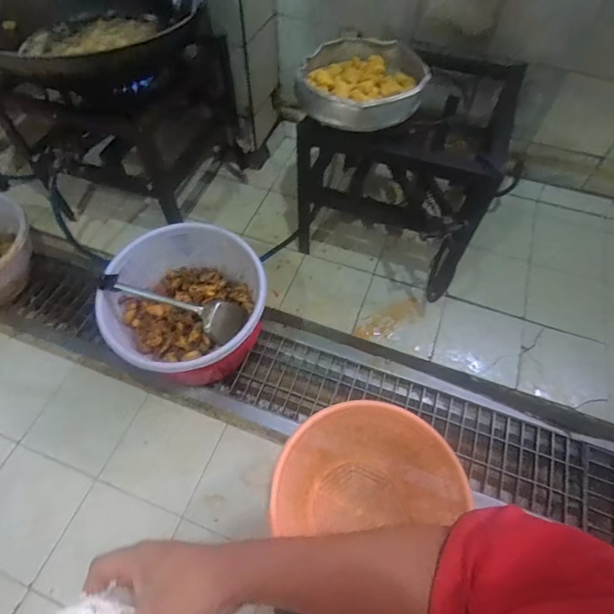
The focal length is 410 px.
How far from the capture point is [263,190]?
1989 millimetres

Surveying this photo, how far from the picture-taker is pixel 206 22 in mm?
1515

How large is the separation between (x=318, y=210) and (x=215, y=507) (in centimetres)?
127.0

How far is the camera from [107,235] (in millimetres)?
1859

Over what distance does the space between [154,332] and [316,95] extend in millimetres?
890

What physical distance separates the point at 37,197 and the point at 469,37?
6.855 ft

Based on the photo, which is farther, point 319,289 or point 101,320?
point 319,289

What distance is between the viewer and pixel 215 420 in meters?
1.40

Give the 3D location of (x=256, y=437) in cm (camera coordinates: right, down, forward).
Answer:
(-16.6, 43.4, 135.5)

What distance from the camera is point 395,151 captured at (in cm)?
156.9

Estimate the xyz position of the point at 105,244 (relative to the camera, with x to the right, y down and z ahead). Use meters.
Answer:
(-0.916, -0.287, 1.858)

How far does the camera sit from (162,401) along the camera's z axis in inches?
56.41

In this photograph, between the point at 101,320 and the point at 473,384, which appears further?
the point at 473,384

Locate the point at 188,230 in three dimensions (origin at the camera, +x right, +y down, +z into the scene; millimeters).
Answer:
(-415, -267, 1429)

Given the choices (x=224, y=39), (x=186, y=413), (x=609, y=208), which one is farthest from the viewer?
(x=609, y=208)

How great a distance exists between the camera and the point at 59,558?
1.21 meters

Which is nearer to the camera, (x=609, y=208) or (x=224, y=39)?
(x=224, y=39)

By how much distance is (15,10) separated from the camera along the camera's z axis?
1.37m

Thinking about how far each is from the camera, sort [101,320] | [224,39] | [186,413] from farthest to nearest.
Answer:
[224,39]
[186,413]
[101,320]

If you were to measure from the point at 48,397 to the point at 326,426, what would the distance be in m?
0.99

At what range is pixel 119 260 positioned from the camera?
1345 millimetres

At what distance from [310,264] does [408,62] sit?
818 mm

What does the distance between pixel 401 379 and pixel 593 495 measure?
71.1 centimetres
